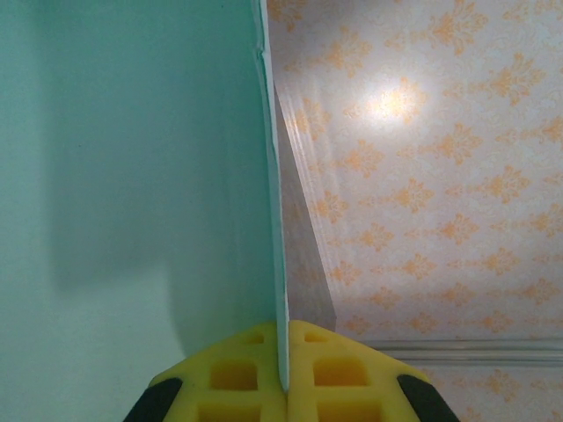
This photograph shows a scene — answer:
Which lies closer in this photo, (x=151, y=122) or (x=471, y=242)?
(x=151, y=122)

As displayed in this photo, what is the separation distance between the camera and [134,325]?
0.426ft

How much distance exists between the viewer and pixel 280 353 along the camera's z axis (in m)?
0.070

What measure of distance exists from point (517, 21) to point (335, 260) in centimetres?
40.8

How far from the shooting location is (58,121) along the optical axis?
127mm

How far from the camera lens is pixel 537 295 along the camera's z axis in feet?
1.859

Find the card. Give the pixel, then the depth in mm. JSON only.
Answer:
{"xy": [141, 176], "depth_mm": 129}

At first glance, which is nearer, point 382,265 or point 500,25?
point 500,25

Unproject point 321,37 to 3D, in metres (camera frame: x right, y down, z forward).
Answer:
(0.044, -0.204, 0.409)

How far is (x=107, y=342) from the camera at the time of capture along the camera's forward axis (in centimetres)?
12.8

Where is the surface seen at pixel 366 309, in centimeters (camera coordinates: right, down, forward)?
(15.6, 19.5, 65.6)

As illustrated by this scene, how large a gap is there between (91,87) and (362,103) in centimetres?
37.1

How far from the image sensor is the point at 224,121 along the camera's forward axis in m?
0.120

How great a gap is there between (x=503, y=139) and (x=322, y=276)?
0.339m

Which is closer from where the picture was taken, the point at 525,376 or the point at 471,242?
the point at 471,242

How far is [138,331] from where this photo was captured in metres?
0.130

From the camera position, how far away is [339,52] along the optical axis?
0.415 metres

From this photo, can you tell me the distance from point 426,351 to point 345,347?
689mm
